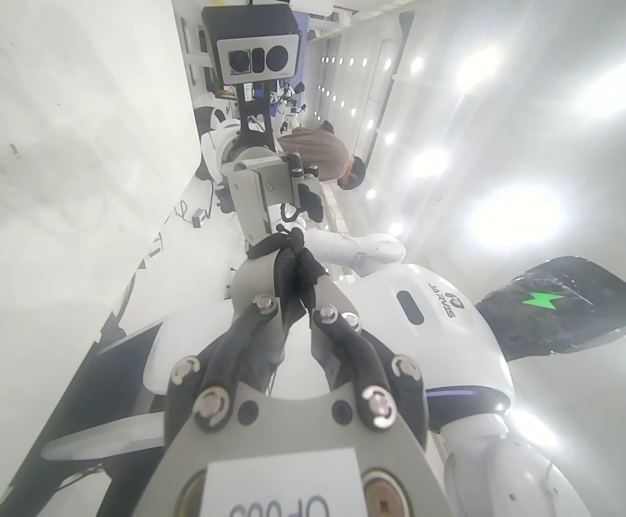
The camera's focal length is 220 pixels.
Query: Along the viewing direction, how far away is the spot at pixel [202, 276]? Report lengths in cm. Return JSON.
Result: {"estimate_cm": 219}
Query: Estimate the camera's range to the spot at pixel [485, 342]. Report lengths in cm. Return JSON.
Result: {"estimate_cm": 35}
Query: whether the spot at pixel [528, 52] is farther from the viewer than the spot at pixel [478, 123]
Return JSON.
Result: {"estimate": false}
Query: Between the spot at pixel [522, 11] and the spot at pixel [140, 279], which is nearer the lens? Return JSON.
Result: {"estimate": "spot at pixel [140, 279]"}
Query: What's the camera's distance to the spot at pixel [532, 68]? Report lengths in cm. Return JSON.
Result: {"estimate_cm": 223}
